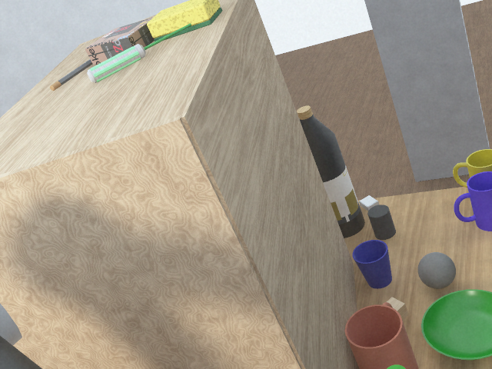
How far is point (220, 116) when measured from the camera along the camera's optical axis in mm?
590

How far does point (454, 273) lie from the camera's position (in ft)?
3.393

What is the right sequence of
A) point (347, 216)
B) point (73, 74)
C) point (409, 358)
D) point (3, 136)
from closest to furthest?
point (3, 136)
point (73, 74)
point (409, 358)
point (347, 216)

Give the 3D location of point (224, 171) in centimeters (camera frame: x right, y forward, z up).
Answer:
(-2.1, 55.4, 1.3)

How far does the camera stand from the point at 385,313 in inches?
36.57

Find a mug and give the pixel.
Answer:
(377,333)

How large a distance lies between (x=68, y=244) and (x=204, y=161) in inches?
6.85

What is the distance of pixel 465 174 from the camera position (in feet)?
9.392

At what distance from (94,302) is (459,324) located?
25.28 inches

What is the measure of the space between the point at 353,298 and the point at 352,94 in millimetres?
3278

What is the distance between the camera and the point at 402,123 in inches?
110.63

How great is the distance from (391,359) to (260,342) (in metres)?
0.336

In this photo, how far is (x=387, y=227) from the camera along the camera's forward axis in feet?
4.004

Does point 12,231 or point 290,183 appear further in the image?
point 290,183

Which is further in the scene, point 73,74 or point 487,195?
point 487,195

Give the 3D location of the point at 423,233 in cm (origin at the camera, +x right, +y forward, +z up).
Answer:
(37.3, 120.8, -10.3)

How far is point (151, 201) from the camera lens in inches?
21.15

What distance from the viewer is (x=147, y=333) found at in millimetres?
632
